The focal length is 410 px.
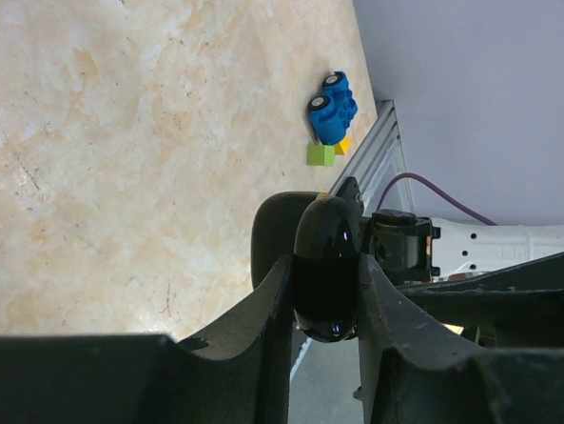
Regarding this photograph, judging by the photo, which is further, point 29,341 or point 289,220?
point 289,220

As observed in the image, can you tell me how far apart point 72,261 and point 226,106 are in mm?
192

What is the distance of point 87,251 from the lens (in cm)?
29.8

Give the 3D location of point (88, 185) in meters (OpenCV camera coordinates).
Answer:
(-0.131, -0.018, 0.295)

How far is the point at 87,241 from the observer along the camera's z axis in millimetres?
297

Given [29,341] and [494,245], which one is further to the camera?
[494,245]

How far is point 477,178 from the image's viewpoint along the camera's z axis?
759 millimetres

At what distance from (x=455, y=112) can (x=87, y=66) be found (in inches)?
23.50

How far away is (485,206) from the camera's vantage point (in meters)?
0.790

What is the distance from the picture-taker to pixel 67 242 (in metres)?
0.286

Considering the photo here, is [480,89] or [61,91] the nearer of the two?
[61,91]

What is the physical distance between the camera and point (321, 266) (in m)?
0.135

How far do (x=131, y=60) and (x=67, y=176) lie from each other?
0.321ft

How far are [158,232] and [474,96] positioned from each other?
563 millimetres

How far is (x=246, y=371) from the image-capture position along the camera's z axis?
6.1 centimetres

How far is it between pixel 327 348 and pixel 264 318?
0.537 metres

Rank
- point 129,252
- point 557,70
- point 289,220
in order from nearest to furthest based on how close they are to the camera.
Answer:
point 289,220, point 129,252, point 557,70

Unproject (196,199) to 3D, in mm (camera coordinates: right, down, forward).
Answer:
(-75, -11, 375)

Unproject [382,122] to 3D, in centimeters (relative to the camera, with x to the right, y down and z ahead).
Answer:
(17.9, -15.8, 71.1)

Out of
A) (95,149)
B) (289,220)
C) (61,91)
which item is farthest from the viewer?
(95,149)

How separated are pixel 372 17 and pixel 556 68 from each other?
292 millimetres

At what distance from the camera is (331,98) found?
50.6cm

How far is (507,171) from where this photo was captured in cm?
71.4
